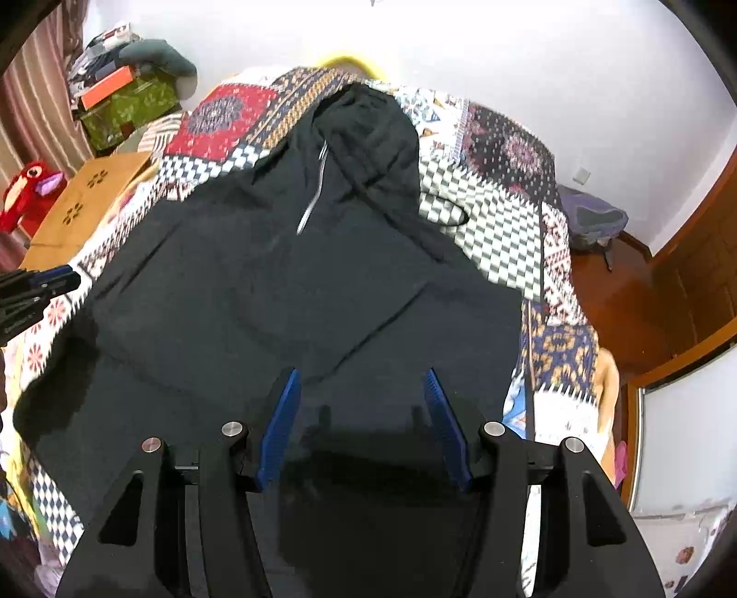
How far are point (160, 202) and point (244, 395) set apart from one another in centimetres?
31.2

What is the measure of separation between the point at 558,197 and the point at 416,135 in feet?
1.014

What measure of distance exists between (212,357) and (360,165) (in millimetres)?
242

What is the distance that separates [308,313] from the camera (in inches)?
9.63

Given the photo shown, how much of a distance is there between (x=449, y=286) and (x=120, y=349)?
33.8cm

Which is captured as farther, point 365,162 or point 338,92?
point 338,92

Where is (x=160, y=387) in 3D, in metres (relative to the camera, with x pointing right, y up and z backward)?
(-0.170, -0.070, -0.193)

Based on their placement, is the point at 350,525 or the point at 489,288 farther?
the point at 489,288

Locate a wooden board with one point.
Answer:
(88, 207)

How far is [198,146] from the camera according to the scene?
0.361 metres

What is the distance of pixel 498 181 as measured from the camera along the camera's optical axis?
1.352 feet

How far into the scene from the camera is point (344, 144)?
0.281 metres

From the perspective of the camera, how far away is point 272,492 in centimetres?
16.5

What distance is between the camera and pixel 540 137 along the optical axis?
37.17 inches

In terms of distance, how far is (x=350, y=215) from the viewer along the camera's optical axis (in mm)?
278

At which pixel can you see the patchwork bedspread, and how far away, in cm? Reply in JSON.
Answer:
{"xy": [502, 221], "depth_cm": 37.9}

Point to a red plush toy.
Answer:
(29,191)

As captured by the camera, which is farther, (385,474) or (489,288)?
(489,288)

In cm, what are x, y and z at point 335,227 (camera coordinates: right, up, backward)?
(-2.4, 7.7, -27.3)

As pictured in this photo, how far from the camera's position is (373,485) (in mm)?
173
